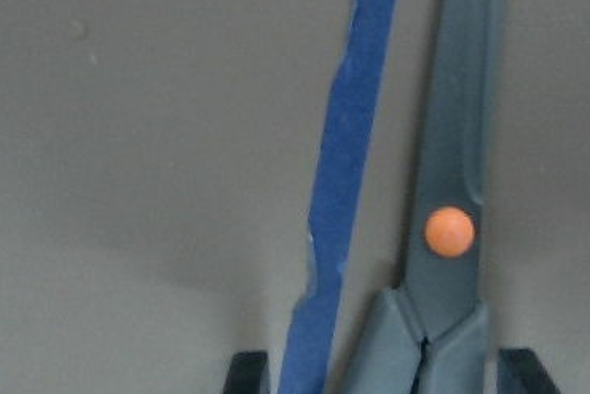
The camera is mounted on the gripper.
[request] If this photo were placed immediately to the right of another photo, would the blade be closer to the join than to this photo's outer edge?
[reply] No
[request] Turning the image 90 degrees counterclockwise, in which half would the blade land, bottom or top?
[reply] Top
